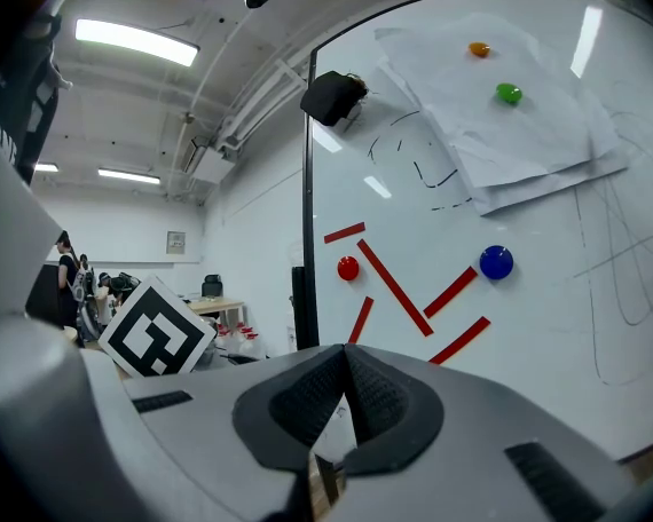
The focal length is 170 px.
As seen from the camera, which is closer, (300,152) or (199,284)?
(300,152)

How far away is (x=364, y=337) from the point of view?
7.75 inches

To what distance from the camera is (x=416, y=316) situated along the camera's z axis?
0.159 meters

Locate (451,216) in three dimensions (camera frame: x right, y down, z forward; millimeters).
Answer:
(119, -43, 137)

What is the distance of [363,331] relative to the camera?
0.199m

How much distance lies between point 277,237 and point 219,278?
1965mm

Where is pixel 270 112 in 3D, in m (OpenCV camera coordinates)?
(-0.612, -1.531, 1.451)

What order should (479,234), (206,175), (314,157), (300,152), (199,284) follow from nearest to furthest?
(479,234), (314,157), (300,152), (206,175), (199,284)

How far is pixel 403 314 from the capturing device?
168mm

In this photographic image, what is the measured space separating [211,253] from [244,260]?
1658 mm

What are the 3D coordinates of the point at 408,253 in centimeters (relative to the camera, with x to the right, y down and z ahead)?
(8.4, -0.8, 16.6)

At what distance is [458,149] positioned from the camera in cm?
12.1

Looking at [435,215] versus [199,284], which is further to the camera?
[199,284]

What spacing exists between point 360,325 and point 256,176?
100.28 inches

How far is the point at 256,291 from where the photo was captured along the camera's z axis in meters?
2.084

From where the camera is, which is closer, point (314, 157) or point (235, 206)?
point (314, 157)

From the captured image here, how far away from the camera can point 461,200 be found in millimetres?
131

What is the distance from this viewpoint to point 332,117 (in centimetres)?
19.1

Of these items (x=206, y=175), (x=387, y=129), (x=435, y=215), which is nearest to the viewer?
(x=435, y=215)

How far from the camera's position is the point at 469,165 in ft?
0.376

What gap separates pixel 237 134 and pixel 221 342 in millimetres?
2408

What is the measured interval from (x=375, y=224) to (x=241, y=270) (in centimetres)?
252.5
